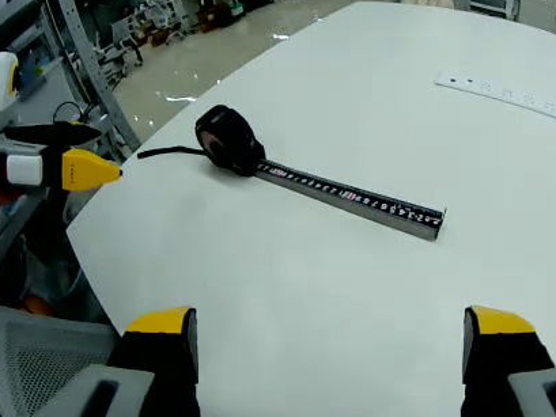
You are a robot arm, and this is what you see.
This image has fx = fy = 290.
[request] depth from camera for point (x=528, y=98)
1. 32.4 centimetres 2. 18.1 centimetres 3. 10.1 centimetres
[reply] 1.
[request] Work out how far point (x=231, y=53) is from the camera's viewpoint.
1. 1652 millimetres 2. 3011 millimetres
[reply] 2.
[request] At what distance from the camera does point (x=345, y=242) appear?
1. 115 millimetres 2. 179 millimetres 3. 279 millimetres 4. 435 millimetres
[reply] 3.
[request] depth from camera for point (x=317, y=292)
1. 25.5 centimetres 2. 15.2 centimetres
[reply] 1.
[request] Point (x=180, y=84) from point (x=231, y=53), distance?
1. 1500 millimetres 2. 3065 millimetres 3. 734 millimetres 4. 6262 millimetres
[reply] 3.
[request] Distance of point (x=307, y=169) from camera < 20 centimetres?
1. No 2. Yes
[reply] 1.
